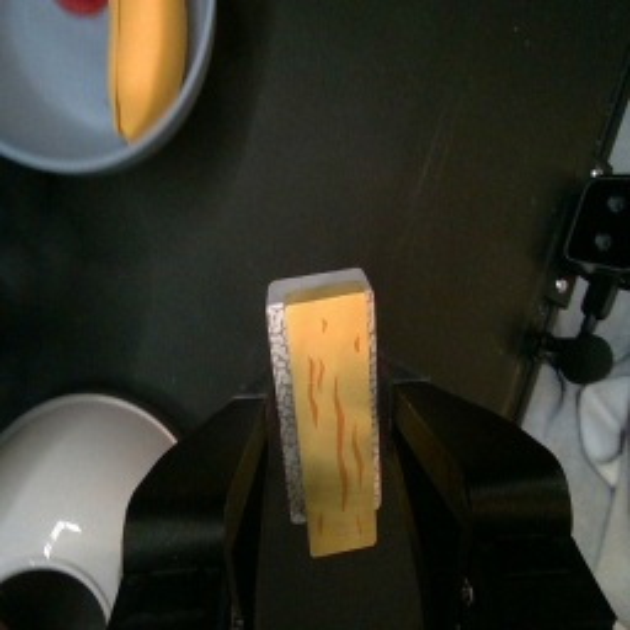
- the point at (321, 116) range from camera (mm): 245
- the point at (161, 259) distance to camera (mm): 243
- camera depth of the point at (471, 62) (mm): 254
